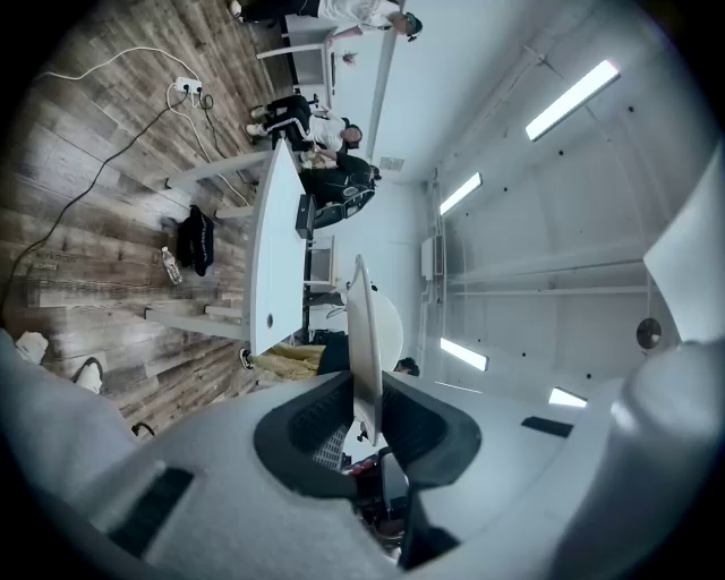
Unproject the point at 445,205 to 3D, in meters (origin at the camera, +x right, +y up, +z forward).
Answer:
(1.491, 1.490, 2.731)

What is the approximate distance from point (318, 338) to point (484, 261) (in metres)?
3.46

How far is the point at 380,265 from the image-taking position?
4.00m

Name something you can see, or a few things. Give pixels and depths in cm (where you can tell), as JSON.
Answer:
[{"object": "table", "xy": [272, 249], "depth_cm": 63.7}, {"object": "plate", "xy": [364, 322]}]

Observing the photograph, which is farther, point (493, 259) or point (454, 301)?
point (454, 301)

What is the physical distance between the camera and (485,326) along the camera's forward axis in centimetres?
268.1

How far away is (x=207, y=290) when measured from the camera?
39.45 inches

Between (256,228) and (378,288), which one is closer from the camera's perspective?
(256,228)

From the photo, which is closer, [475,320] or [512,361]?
[512,361]

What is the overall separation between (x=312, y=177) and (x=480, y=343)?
370.2 cm

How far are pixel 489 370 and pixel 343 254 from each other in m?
3.83

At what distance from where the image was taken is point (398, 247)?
4.05 metres

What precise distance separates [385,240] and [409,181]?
5.924 ft

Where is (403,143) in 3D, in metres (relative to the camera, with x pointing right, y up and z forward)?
(0.819, 2.885, 2.758)

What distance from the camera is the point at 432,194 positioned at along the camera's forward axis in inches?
146.31

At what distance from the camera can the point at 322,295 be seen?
358.2 cm

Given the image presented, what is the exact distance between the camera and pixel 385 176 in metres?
3.88

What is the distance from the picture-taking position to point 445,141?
2517mm
